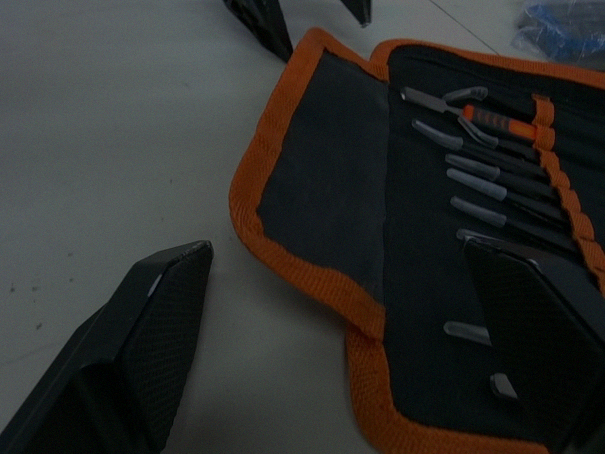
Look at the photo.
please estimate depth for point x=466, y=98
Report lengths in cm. Approx. 19 cm.
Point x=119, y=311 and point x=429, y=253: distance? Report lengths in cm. Approx. 10 cm.
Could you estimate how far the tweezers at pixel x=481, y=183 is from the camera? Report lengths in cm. Approx. 15 cm.
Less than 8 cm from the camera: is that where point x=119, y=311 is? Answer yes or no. Yes.
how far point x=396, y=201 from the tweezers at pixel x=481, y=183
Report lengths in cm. Approx. 4 cm.
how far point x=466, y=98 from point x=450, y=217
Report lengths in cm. Approx. 9 cm.
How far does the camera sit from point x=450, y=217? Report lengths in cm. Approx. 14 cm.
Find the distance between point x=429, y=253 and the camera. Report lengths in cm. Approx. 12 cm.
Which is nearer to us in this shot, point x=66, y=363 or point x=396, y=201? Point x=66, y=363.
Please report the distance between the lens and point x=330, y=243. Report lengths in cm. Approx. 11 cm.
